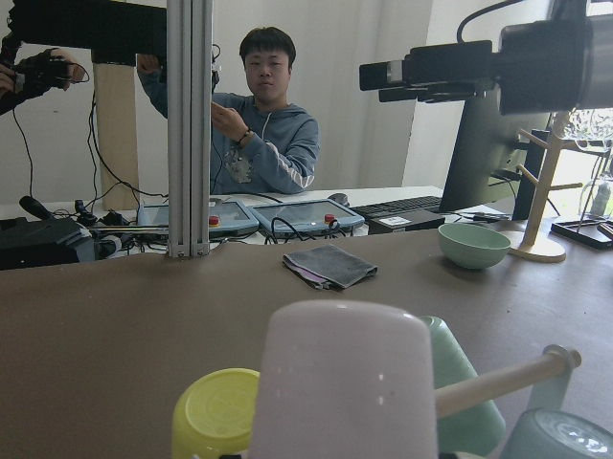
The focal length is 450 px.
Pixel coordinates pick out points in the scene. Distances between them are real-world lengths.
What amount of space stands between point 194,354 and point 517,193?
1.112 m

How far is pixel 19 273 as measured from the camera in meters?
0.661

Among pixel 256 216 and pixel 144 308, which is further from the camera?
pixel 256 216

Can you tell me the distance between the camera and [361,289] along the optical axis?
0.712 meters

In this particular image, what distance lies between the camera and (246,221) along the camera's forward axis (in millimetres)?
1179

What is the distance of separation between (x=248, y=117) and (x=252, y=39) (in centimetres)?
29.5

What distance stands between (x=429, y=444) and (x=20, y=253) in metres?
0.758

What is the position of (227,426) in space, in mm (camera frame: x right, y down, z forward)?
(-37, 92, 210)

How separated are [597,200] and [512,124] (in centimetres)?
29.2

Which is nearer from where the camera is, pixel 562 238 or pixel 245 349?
pixel 245 349

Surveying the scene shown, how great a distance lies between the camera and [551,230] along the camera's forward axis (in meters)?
1.110

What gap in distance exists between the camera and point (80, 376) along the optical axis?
1.535 ft

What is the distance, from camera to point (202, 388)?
0.235m

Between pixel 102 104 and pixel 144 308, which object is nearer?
pixel 144 308

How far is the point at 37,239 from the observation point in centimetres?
73.3

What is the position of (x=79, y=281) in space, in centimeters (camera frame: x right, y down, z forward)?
(-33.5, 7.3, 65.3)

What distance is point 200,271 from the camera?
721 mm

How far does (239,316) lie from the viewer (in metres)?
0.602

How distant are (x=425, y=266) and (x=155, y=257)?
479 millimetres

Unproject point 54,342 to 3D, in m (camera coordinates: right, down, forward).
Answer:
(-0.293, 0.128, 0.515)

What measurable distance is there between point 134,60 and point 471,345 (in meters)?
1.060

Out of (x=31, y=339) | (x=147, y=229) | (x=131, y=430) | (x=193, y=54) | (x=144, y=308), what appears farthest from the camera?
(x=147, y=229)

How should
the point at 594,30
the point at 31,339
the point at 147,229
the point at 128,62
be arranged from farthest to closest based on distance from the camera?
1. the point at 128,62
2. the point at 147,229
3. the point at 31,339
4. the point at 594,30
